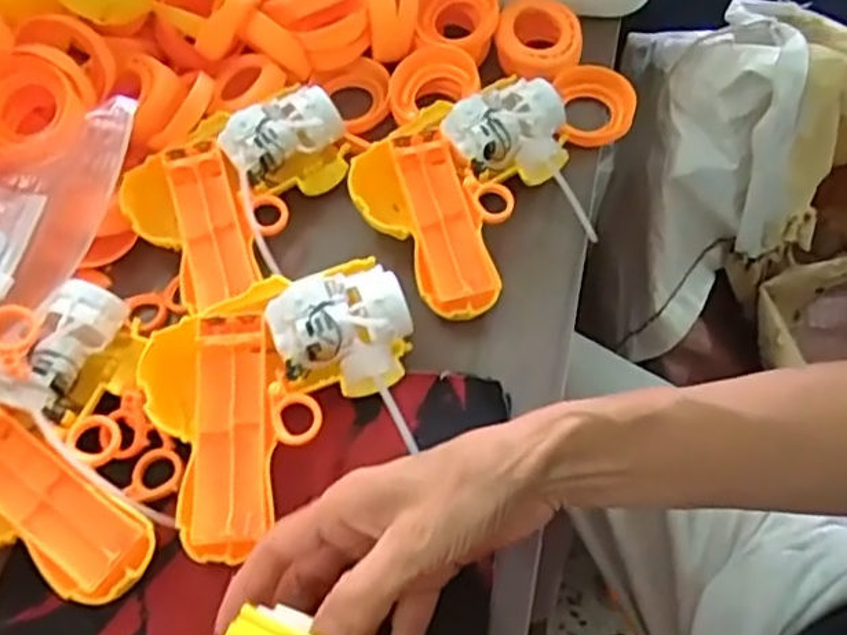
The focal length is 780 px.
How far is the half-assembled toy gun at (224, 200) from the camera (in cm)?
46.3
